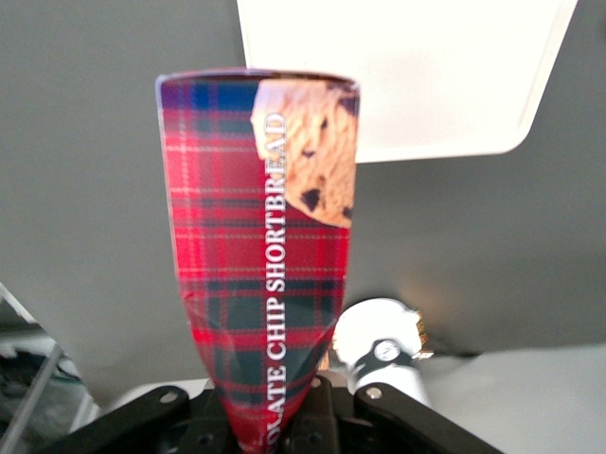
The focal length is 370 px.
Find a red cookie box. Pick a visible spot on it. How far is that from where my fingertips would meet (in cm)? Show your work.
Where the fingertips would meet: pixel (278, 349), depth ≈ 16.3 cm
Red cookie box: pixel (260, 246), depth ≈ 7.6 cm
Forward = object depth - fingertip depth = 7.6 - 16.3 = -8.7 cm
Right of the fingertips ≈ 0.3 cm
Down from the fingertips ≈ -4.9 cm
Straight-line distance = √(forward² + right² + down²) = √((-8.7)² + 0.3² + (-4.9)²) = 10.0 cm
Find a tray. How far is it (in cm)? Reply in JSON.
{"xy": [426, 77], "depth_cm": 45.9}
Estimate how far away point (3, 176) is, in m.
0.512
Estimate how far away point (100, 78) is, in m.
0.443
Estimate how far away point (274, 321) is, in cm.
7.9
